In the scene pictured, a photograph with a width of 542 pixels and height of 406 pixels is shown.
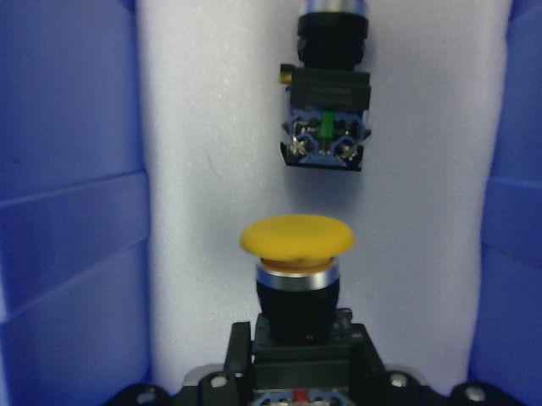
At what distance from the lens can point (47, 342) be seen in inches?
4.71

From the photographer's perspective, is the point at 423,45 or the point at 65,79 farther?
the point at 423,45

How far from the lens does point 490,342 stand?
0.191 m

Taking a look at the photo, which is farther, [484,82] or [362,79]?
[484,82]

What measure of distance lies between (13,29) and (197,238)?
0.397 feet

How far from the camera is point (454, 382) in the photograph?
0.212 metres

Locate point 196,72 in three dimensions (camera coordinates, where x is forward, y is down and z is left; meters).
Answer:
(0.188, -0.063, 0.036)

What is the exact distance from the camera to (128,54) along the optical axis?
0.176 metres

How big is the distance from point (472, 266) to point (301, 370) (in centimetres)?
12.0

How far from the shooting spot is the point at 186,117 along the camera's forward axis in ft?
0.628

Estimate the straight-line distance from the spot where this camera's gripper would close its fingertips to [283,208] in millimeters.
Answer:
68

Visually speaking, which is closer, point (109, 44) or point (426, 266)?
point (109, 44)

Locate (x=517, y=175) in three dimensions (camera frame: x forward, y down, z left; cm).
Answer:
(17.4, -1.3, -10.8)

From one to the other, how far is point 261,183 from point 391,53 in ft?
0.287

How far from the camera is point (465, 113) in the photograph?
0.622 feet

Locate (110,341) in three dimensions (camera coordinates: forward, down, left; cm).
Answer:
(16.4, 5.7, 6.8)

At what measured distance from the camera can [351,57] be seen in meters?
0.162

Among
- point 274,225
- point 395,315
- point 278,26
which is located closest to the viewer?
point 274,225

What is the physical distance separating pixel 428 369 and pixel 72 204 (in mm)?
193

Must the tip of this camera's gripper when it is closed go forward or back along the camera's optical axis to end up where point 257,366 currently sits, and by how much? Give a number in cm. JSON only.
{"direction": "back", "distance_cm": 2.9}

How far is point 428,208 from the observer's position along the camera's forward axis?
0.648 feet

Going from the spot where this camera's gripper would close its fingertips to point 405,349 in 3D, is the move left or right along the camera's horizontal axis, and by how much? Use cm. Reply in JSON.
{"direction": "right", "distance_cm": 5.8}

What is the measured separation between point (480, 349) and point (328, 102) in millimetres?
148

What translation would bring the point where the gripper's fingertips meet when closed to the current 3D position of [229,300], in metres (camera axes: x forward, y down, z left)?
(0.046, -0.007, 0.036)

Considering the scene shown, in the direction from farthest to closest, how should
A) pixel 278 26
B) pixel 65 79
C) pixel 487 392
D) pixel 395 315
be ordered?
pixel 395 315 → pixel 278 26 → pixel 65 79 → pixel 487 392

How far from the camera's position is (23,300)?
0.352 feet

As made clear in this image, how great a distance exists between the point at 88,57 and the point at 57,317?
0.297ft
